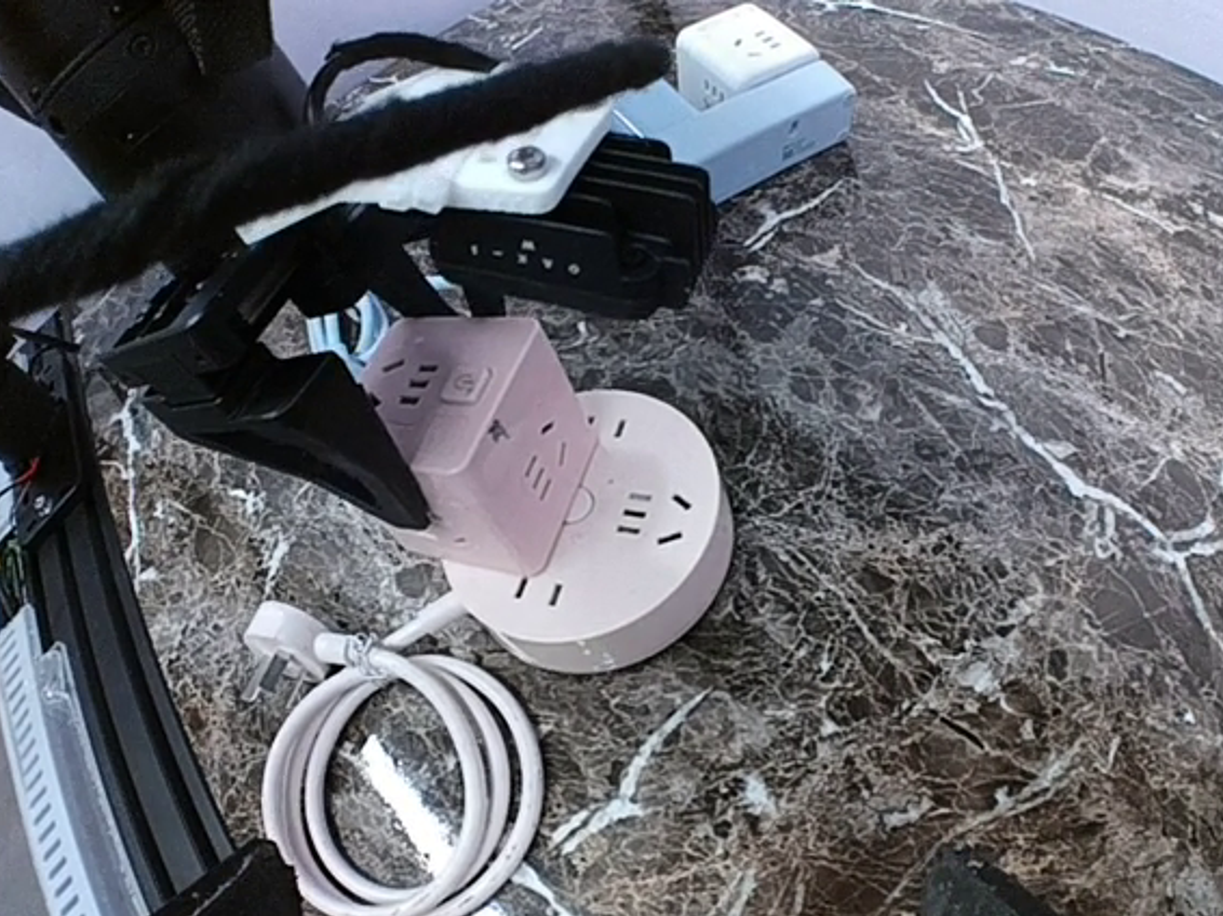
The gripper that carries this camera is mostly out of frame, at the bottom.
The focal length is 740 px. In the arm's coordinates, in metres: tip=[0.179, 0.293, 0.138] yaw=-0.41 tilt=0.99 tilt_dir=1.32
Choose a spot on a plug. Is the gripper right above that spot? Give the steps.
Plug: at (742, 48)
Where the gripper would land: (717, 903)
Gap right in the picture ≈ 0.055 m
Gap up in the picture ≈ 0.370 m
Picture right, in the arm's axes = (cos(yaw), sin(yaw)) = (cos(-0.41), sin(-0.41)) = (0.917, -0.399)
Picture up, in the arm's axes = (-sin(yaw), cos(yaw)) = (0.399, 0.917)
Move = gap right · picture right + gap up · picture up = 0.055 · (0.917, -0.399) + 0.370 · (0.399, 0.917) = (0.198, 0.317) m
Target = tip + move = (0.179, 0.293) + (0.198, 0.317) = (0.377, 0.610) m
Length of the move = √(0.198² + 0.317²) = 0.374 m
Lined up (within 0.02 m)? 0.374 ≥ 0.02, so no
